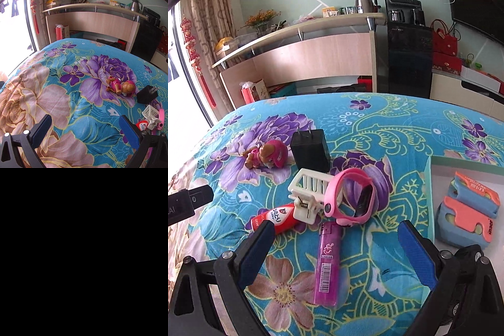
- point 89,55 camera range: 29cm
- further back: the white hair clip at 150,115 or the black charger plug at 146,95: the black charger plug
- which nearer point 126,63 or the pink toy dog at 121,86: the pink toy dog at 121,86
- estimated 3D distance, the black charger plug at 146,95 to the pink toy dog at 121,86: 7cm
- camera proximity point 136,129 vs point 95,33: point 136,129
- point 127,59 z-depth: 29cm
